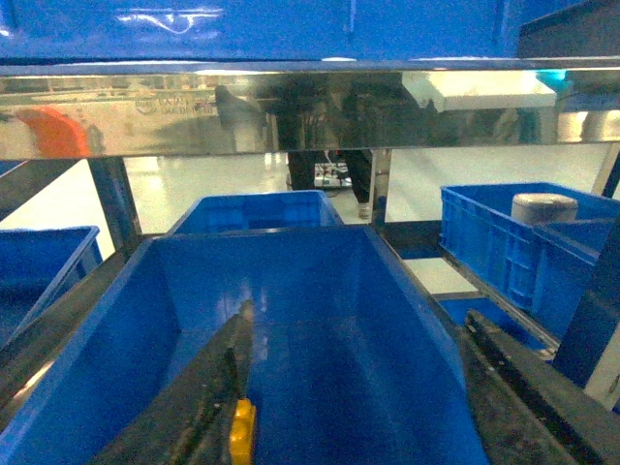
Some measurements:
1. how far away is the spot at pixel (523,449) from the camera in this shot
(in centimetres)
7.4 cm
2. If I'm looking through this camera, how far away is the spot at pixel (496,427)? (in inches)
3.2 in
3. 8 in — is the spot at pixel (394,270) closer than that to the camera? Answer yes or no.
No
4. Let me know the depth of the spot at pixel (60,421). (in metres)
0.314 m
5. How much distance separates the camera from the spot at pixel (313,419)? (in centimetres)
48.8 cm
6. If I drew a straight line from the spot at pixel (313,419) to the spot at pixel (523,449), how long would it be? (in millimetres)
455 mm
